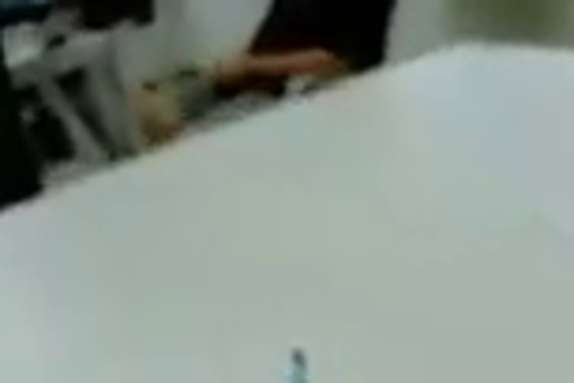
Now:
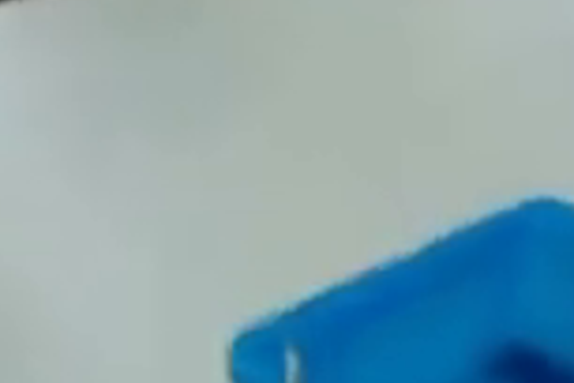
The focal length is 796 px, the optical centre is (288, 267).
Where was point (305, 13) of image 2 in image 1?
[236, 211]
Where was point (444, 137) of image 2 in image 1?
[357, 335]
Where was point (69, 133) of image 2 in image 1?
[32, 375]
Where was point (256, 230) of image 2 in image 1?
out of view
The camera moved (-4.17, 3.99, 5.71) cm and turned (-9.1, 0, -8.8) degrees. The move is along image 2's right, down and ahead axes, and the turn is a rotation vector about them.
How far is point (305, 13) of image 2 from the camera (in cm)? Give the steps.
Match in image 1: (236, 211)
Lens distortion: too large to triangulate
Depth by eye ≈ 59.9 cm
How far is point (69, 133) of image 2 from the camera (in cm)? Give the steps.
Match in image 1: (32, 375)
Lens distortion: too large to triangulate
Depth by eye ≈ 41.6 cm
